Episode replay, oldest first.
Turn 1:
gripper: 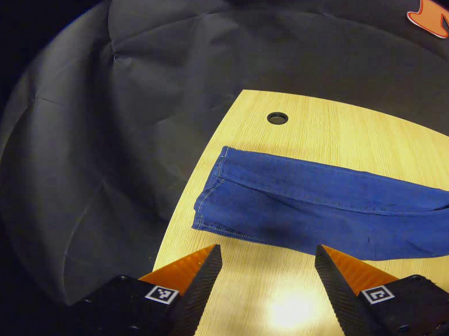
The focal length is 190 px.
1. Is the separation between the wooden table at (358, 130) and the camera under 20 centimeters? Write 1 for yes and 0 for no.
0
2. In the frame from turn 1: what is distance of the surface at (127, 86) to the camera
40.5 centimeters
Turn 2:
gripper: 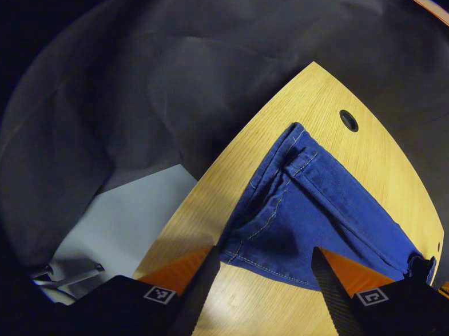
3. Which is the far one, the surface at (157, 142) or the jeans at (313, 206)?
The surface at (157, 142)
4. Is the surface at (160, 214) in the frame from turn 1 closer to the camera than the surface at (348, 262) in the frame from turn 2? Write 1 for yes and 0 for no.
0
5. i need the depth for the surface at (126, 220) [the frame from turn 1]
56.6 centimeters
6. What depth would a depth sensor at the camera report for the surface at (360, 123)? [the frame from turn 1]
34.6 centimeters
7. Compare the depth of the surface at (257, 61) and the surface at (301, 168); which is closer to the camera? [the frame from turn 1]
The surface at (301, 168)
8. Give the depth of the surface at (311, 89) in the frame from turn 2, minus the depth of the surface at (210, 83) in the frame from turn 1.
-18.2 centimeters
